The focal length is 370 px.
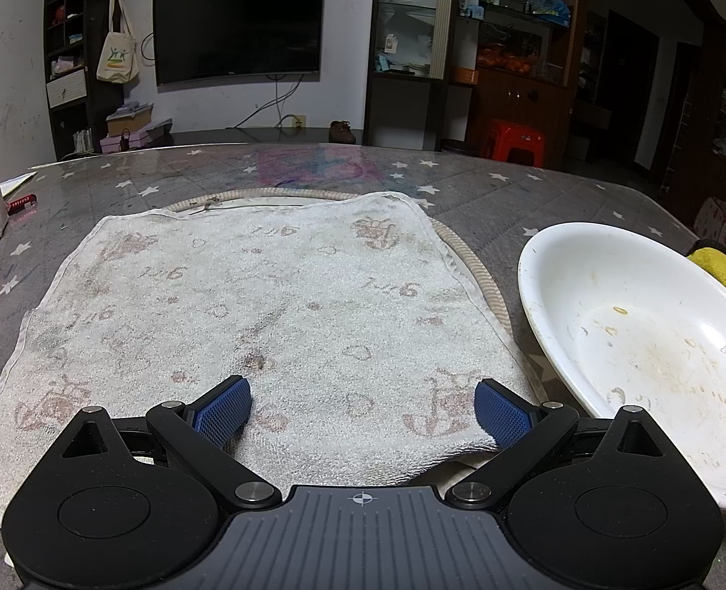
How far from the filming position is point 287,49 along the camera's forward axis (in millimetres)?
1750

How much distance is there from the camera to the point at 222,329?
0.616ft

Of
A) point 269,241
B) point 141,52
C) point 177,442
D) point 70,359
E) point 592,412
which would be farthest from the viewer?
point 141,52

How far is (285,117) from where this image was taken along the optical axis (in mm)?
2039

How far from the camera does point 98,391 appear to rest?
14.4cm

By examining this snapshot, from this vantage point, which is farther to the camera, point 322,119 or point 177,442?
point 322,119

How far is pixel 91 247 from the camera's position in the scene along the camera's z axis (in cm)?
23.9

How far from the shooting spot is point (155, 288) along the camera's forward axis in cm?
21.1

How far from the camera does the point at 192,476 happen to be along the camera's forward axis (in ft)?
0.217

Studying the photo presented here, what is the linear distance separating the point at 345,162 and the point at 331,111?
187.7cm

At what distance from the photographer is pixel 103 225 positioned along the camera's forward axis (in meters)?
0.262

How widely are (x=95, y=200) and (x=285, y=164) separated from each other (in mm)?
225

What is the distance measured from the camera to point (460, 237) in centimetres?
28.5

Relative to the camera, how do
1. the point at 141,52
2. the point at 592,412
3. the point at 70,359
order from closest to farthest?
the point at 592,412 → the point at 70,359 → the point at 141,52

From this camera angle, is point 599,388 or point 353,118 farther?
point 353,118

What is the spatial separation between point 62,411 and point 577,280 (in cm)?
30.9

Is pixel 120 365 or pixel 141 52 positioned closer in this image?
pixel 120 365

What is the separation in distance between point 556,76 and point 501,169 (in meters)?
2.219

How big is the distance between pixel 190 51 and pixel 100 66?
1.944 feet

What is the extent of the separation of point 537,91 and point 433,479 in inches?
98.85

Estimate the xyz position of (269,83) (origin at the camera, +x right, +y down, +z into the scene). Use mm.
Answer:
(-559, -1262, 1899)

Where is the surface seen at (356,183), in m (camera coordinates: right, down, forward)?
(-0.007, -0.112, 0.360)

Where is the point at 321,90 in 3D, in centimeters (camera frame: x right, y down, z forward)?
(-24.4, -121.2, 194.6)
